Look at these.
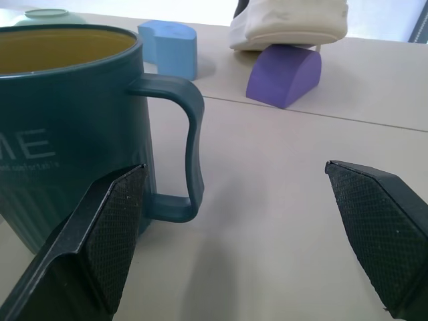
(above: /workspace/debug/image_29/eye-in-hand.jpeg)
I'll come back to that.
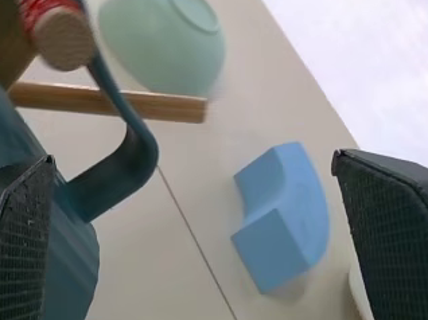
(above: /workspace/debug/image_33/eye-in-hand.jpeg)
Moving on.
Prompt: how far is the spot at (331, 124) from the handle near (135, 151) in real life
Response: 52.0 centimeters

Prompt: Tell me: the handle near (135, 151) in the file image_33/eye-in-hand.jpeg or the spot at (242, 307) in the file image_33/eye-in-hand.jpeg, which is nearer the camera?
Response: the handle near (135, 151) in the file image_33/eye-in-hand.jpeg

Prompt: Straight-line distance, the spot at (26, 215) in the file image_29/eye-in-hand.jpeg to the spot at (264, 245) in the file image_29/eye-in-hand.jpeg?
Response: 11.2 centimeters

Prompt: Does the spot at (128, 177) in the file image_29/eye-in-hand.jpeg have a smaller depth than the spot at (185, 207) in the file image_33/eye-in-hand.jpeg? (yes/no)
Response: yes

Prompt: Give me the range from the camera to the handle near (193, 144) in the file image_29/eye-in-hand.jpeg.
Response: 11.6 centimeters

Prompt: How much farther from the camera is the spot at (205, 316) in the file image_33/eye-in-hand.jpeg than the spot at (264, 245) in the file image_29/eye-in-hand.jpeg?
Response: 20.3 centimeters

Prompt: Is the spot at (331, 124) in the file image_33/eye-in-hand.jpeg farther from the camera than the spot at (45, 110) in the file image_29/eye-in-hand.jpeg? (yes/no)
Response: yes

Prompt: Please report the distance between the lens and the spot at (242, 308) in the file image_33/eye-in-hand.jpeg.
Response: 37.1 centimeters

